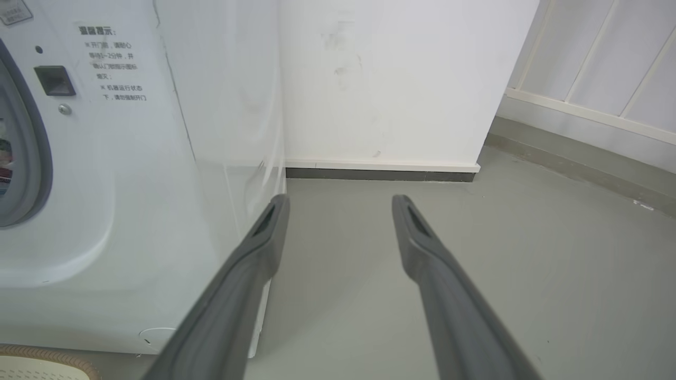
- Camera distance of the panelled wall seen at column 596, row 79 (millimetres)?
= 1074
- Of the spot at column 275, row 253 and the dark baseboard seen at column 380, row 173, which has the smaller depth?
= spot at column 275, row 253
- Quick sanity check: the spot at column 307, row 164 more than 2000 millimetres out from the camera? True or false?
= False
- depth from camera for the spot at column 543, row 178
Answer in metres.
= 1.052
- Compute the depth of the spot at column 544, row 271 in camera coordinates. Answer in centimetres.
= 66.7
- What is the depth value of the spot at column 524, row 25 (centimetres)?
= 69.7
